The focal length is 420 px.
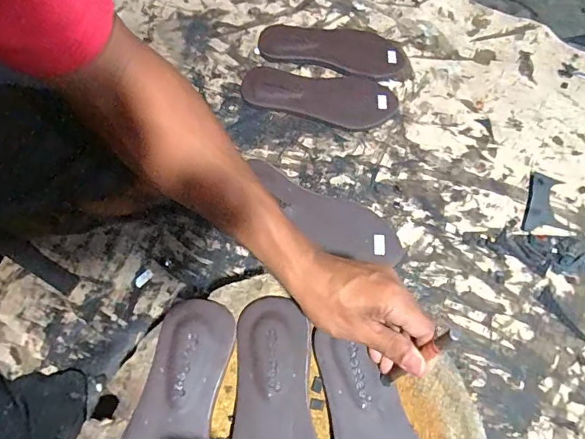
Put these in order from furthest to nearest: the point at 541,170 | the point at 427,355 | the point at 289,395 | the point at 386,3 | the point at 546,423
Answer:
the point at 386,3, the point at 541,170, the point at 546,423, the point at 289,395, the point at 427,355

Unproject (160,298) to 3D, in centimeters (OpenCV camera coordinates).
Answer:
(-15.8, 9.2, 52.4)

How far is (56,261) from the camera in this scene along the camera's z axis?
54.3 centimetres

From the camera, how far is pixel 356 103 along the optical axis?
0.610m

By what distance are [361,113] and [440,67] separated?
168mm

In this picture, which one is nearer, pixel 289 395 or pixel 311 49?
pixel 289 395

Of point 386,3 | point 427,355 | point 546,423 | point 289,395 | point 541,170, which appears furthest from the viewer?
point 386,3

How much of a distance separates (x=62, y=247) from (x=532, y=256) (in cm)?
60.1

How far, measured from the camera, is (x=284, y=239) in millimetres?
365

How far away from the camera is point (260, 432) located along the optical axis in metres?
0.401

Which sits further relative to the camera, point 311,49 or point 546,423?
point 311,49

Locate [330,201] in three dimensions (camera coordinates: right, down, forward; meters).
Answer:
(0.050, -0.025, 0.555)

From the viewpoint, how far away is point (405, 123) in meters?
0.616

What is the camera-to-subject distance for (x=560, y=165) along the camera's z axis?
59.1 centimetres

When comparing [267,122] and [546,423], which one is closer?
[546,423]

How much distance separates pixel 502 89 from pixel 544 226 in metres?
0.228

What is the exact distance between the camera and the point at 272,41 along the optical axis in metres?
0.656

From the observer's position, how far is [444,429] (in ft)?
1.340

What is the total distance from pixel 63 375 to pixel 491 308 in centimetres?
50.1

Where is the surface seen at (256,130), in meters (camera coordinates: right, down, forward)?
(-0.052, -0.132, 0.613)

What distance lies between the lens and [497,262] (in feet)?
1.775

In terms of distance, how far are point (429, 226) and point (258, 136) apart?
270 millimetres

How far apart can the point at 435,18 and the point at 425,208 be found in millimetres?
350
